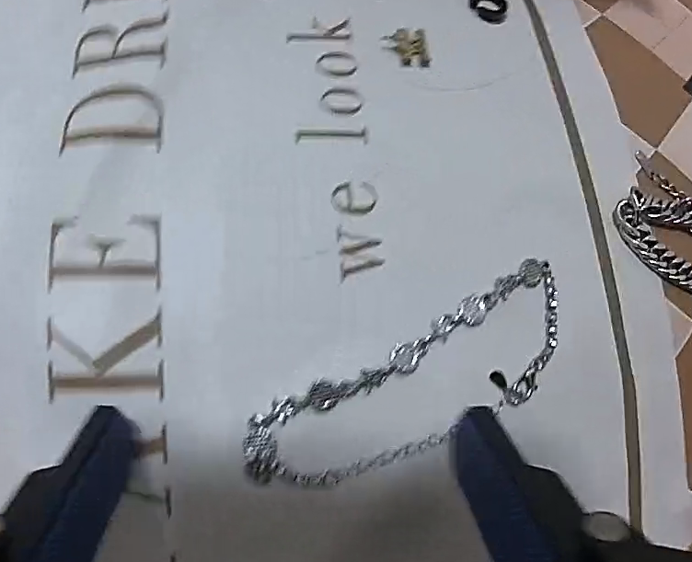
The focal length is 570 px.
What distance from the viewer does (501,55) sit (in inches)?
6.66

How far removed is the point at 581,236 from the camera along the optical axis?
0.156 meters

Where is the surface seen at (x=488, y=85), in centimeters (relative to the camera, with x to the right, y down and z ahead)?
(4.5, -6.0, 16.4)

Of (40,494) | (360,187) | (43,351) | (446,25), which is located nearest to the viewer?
(40,494)

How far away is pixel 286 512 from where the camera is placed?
12.2 centimetres

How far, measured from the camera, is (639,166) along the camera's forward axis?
16.9cm

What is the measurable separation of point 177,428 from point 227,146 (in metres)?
0.072

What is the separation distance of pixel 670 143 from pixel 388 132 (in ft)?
0.355

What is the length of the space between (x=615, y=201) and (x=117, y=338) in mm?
148

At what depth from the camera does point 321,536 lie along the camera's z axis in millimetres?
122

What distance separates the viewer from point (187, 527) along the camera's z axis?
0.382 feet

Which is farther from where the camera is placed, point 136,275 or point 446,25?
point 446,25

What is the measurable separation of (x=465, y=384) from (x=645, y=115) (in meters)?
0.121

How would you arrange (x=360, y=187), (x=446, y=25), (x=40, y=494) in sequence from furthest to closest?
(x=446, y=25)
(x=360, y=187)
(x=40, y=494)

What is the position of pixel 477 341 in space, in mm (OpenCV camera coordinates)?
(34, 16, 141)

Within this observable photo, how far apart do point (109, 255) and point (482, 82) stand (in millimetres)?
120

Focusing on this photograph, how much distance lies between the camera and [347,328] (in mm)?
136

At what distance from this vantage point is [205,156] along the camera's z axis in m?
0.141

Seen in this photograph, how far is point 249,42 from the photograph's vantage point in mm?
153

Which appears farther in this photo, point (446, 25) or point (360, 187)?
point (446, 25)

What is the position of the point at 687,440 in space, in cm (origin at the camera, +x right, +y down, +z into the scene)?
(10.6, 4.9, 14.6)

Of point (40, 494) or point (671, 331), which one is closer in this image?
point (40, 494)

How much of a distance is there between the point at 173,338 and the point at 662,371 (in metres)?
0.139
